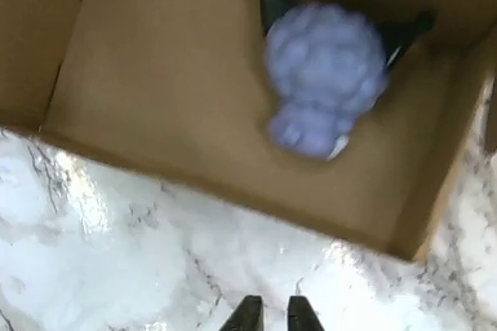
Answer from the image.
To grasp the box located at (x=119, y=49), the jaws have to slide left.
Along the gripper's pointing direction, the box located at (x=119, y=49) lies ahead of the fingertips by 13.7 centimetres.
